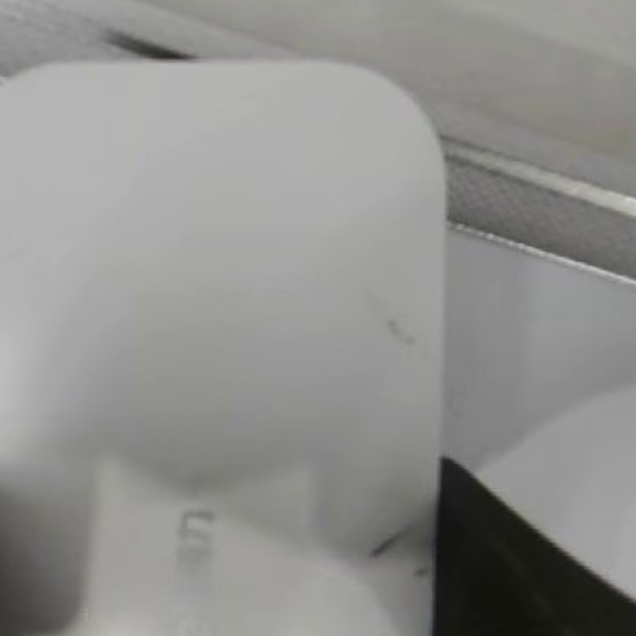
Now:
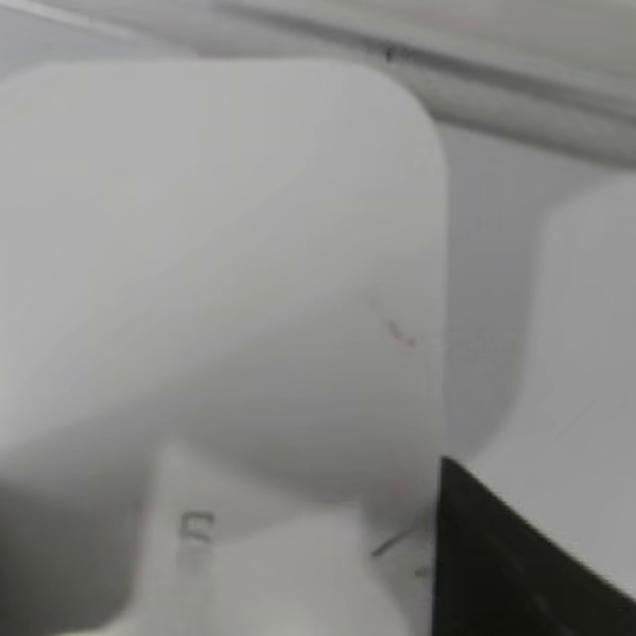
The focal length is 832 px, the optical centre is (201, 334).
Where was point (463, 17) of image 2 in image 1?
[335, 17]
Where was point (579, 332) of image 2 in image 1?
[479, 449]
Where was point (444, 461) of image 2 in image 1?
on the gripper
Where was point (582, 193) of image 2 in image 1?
[488, 267]
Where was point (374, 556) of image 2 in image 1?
moved
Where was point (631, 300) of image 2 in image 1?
[546, 409]
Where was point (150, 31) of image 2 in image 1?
out of view
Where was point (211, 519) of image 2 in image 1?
moved
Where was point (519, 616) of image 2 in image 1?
on the gripper
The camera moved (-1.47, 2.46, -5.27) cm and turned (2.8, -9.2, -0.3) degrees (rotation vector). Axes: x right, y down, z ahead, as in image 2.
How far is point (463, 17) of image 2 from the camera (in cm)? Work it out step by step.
Match in image 1: (335, 17)
Lens distortion: small
Without the rotation = (335, 17) rotated by (-2.8, 9.2, 0.3) degrees = (475, 52)
Parallax in y = 52 - 17 = 35 px
Pixels from centre = 52 - 334 = -282 px
Depth = (focal length * move down - pixels from centre * move ahead) / parallax = (832 * 2.46 - (-282) * (-5.27)) / 35 = (2046.72 - 1486.14) / 35 = 560.58 / 35 = 16.0 cm
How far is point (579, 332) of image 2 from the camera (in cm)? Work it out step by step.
Match in image 1: (479, 449)
Lens distortion: small
Without the rotation = (479, 449) rotated by (-2.8, 9.2, 0.3) degrees = (640, 503)
Parallax in y = 503 - 332 = 171 px
Pixels from centre = 503 - 334 = 169 px
Depth = (focal length * move down - pixels from centre * move ahead) / parallax = (832 * 2.46 - 169 * (-5.27)) / 171 = (2046.72 - (-890.63)) / 171 = 2937.35 / 171 = 17.2 cm
